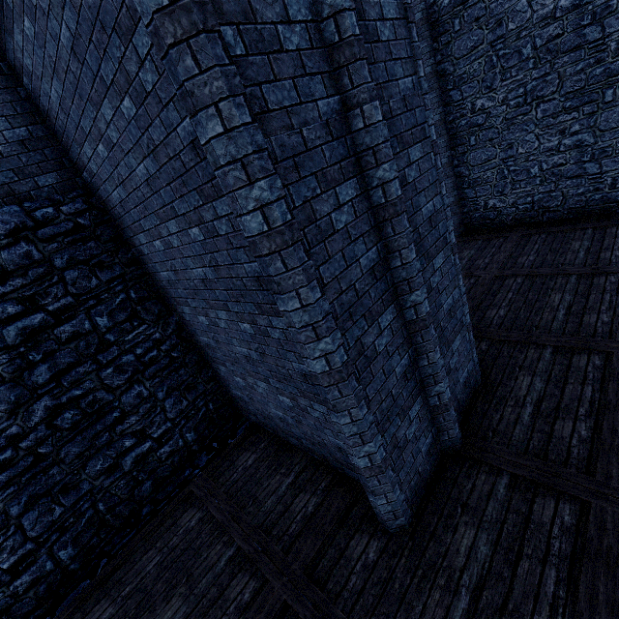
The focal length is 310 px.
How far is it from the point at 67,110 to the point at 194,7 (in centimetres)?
402

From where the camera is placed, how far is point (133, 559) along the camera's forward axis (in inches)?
212

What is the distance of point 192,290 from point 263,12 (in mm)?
3871

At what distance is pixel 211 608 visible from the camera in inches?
169

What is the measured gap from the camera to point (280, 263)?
2658 millimetres

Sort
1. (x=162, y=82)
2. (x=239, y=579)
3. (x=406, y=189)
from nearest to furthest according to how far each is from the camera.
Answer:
(x=162, y=82) → (x=406, y=189) → (x=239, y=579)

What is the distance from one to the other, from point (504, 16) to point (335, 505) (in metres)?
13.4

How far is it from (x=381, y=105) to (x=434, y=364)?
124 inches

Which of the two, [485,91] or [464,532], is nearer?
[464,532]

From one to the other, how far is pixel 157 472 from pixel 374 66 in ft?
25.5

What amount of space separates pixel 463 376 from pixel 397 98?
437cm

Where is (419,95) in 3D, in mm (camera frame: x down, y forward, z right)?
(-2690, 3887, 1379)

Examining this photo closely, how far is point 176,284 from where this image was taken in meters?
5.65

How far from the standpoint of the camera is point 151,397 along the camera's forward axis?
6.30 metres

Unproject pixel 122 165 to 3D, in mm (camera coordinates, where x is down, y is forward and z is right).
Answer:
(-2038, 4391, -2655)

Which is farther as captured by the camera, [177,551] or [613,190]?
[613,190]

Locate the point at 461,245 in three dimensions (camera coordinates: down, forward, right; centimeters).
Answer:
(-246, 1185, 583)

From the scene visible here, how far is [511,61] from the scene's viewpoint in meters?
9.39

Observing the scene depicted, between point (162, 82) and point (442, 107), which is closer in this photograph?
point (162, 82)

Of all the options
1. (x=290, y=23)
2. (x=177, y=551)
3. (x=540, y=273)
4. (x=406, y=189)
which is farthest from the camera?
(x=540, y=273)

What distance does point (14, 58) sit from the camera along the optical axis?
4.80 m

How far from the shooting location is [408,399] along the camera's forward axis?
4.11m

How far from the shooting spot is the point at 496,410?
531cm
